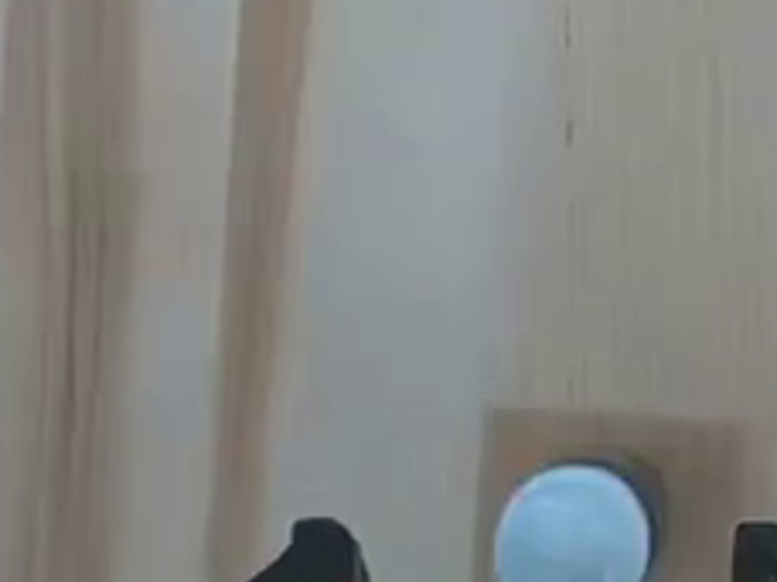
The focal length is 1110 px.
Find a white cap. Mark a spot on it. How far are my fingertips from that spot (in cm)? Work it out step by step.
Where the fingertips would meet: pixel (553, 561), depth ≈ 10.9 cm
White cap: pixel (574, 525), depth ≈ 12.2 cm
Ahead = object depth - fingertip depth = 12.2 - 10.9 = 1.3 cm
Right of the fingertips ≈ 0.4 cm
Down from the fingertips ≈ -0.2 cm
Total distance = sqrt(ahead^2 + right^2 + down^2) = sqrt(1.3^2 + 0.4^2 + (-0.2)^2) = 1.4 cm
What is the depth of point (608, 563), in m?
0.121
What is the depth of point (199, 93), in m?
0.174
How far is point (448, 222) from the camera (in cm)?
16.3
